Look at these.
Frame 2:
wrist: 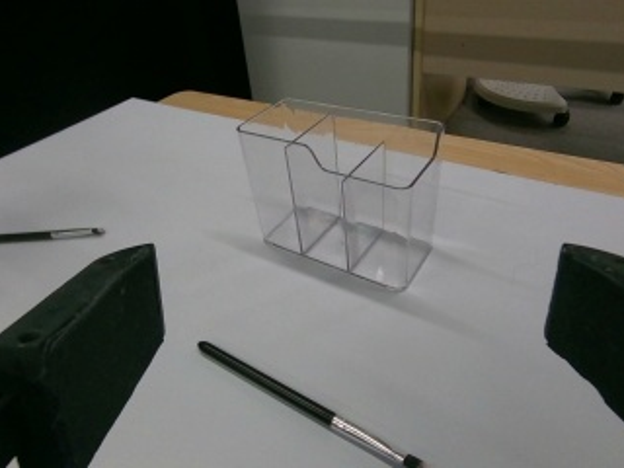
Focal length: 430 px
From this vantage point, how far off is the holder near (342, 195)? Approximately 26.6 centimetres
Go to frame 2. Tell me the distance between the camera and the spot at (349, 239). Approximately 28.8 centimetres
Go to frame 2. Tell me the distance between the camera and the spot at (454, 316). Approximately 27.0 centimetres
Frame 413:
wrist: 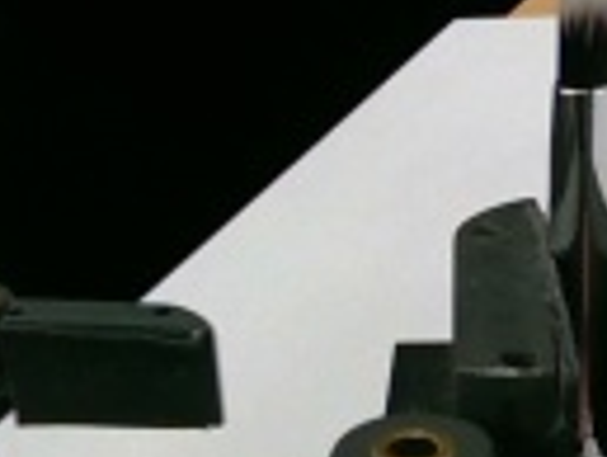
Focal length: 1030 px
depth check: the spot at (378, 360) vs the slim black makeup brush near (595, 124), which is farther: The spot at (378, 360)
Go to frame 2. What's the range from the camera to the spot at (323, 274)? Approximately 31.4 centimetres
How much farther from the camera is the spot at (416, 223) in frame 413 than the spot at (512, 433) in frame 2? 25.4 centimetres
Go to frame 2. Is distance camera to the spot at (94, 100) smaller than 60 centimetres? No
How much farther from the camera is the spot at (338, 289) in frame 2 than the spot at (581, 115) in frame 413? 21.1 centimetres
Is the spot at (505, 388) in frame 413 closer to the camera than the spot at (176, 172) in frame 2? Yes
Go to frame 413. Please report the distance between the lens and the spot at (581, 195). Approximately 9.1 centimetres
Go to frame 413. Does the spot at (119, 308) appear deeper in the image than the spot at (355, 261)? No
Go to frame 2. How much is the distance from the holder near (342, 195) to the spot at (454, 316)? Approximately 10.6 centimetres
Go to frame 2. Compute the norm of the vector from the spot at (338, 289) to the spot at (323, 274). Approximately 2.0 centimetres
